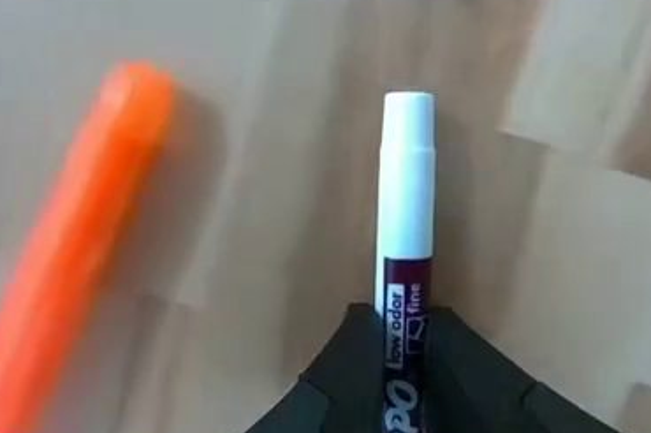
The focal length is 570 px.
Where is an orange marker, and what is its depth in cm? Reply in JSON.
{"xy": [7, 382], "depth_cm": 9.2}
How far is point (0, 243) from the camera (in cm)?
9.5
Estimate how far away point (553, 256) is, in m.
0.106
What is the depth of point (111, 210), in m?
0.091
